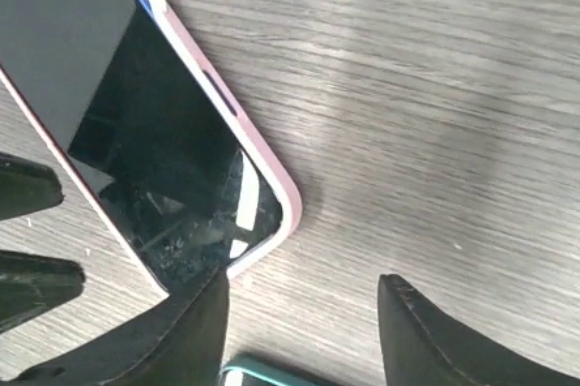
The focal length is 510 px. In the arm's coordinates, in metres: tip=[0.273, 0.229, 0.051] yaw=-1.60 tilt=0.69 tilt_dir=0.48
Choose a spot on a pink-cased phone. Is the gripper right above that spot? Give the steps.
Pink-cased phone: at (193, 59)
Where the gripper would land: (340, 249)
Offset right in the image ≈ -0.048 m
Offset up in the image ≈ 0.065 m
Image right, in the arm's axes = (cos(yaw), sin(yaw)) = (cos(-1.60), sin(-1.60)) = (-0.029, -1.000)
Image up, in the arm's axes = (-sin(yaw), cos(yaw)) = (1.000, -0.029)
Move = offset right · image right + offset up · image up = -0.048 · (-0.029, -1.000) + 0.065 · (1.000, -0.029) = (0.066, 0.046) m
Goal = tip + move = (0.273, 0.229) + (0.066, 0.046) = (0.339, 0.275) m
Distance to move = √(0.066² + 0.046²) = 0.080 m
Lined up (within 0.02 m)? 0.080 ≥ 0.02, so no
